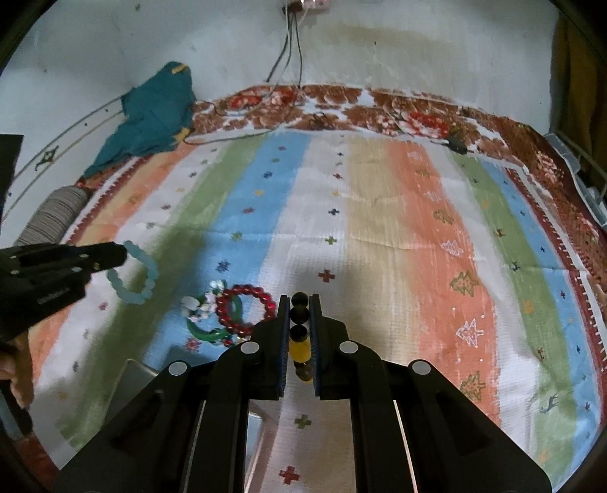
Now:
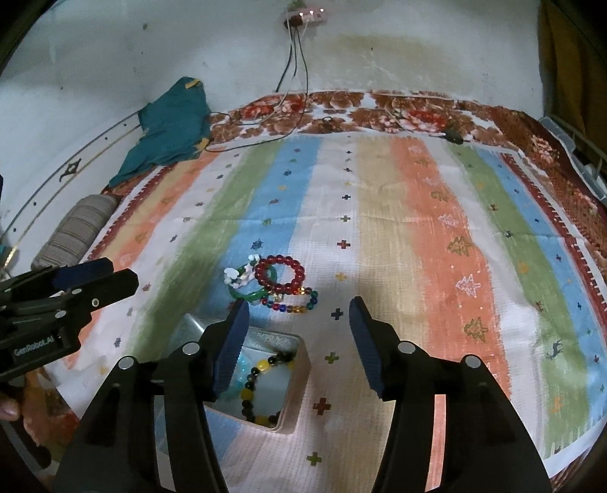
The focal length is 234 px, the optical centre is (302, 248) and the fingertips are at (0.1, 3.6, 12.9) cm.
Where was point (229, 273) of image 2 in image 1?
[187, 303]
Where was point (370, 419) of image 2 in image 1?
[343, 491]
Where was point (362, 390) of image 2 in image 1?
[335, 464]
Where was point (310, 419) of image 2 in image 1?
[275, 487]
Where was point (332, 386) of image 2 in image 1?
[301, 455]
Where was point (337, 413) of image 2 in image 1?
[306, 484]
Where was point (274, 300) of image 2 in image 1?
[238, 342]
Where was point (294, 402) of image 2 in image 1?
[258, 469]
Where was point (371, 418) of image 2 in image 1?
[345, 490]
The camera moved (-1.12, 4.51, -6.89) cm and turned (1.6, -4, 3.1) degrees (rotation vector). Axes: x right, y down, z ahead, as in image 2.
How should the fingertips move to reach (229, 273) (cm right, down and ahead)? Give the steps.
In image 1: (187, 303)
Lens distortion: too large to triangulate
Depth ≈ 33.3 cm
Right of the camera ≈ -10.9 cm
Down from the camera ≈ 3.7 cm
From the fingertips = (right, down, depth) − fingertips = (-10.9, 3.7, 33.3) − (0.1, 3.6, 12.9) = (-11.0, 0.1, 20.4) cm
Is that point where the fingertips would close? no
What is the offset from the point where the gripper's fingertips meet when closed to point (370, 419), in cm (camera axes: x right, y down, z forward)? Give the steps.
In image 1: (343, 491)
Lens distortion: too large to triangulate
Depth ≈ 17.8 cm
Right of the camera ≈ 6.7 cm
Down from the camera ≈ 17.0 cm
From the fingertips = (right, down, depth) − fingertips = (6.7, 17.0, 17.8) − (0.1, 3.6, 12.9) = (6.6, 13.4, 4.9) cm
Is that point where the fingertips would close? no
